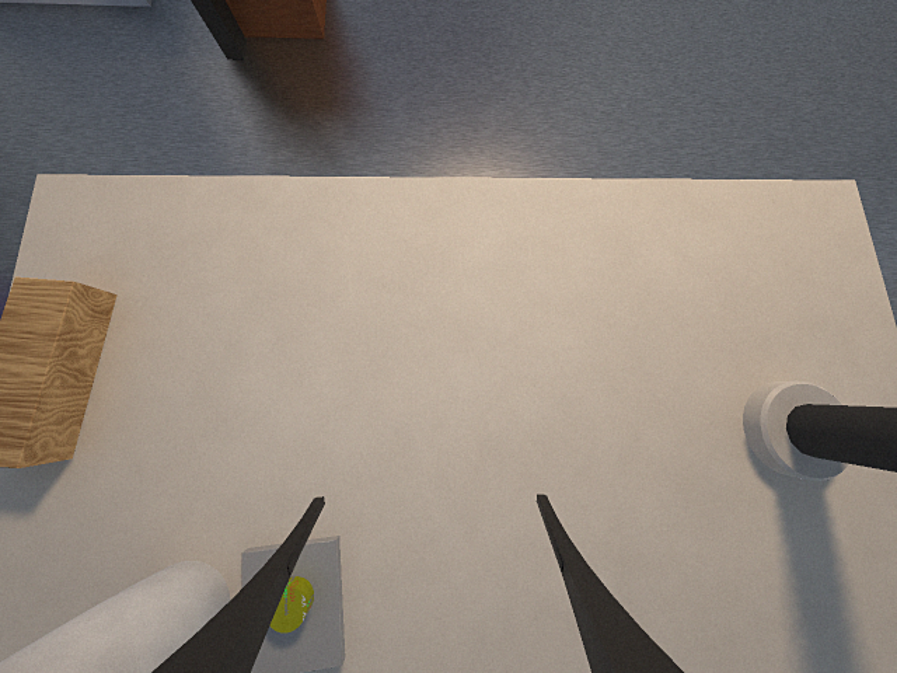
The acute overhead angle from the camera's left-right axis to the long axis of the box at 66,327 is 86 deg.
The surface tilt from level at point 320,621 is 0 deg.
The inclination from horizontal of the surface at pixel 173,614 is 87 deg.
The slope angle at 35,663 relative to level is 89 deg.
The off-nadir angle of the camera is 11 deg.
